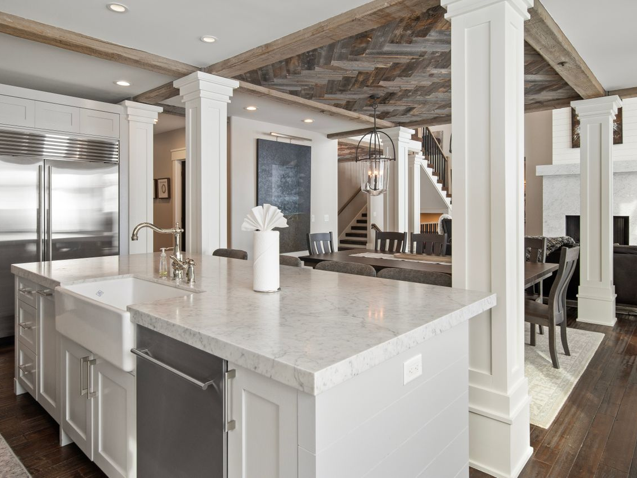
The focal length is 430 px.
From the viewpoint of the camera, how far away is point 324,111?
5.37 m

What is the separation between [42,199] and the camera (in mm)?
4126

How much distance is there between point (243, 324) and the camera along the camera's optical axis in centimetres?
141

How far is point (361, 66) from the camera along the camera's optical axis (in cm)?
383

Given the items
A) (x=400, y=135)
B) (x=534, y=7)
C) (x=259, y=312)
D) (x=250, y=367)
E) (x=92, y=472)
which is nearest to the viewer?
(x=250, y=367)

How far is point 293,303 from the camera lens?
68.1 inches

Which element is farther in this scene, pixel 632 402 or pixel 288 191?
pixel 288 191

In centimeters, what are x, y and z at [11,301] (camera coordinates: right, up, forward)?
(-290, -59, 406)

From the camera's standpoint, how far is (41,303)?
241 centimetres

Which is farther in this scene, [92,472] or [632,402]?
[632,402]

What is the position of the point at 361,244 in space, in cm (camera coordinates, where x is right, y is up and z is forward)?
(98, -13, 977)

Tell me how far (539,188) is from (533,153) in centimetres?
82

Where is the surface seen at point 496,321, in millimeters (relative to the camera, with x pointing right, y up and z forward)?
(875, -404, 2104)

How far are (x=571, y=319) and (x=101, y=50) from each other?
5.35 meters

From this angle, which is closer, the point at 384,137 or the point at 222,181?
the point at 222,181

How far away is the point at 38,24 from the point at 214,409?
3.01 metres

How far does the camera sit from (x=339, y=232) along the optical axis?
36.5 feet

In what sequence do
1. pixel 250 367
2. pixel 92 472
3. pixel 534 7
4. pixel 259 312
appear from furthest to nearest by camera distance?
pixel 534 7, pixel 92 472, pixel 259 312, pixel 250 367

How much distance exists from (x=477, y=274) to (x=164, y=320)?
1.51 m

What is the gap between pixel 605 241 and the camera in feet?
15.0

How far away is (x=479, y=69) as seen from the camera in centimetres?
211

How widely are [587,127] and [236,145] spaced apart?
168 inches

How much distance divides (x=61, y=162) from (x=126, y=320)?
3.41 meters
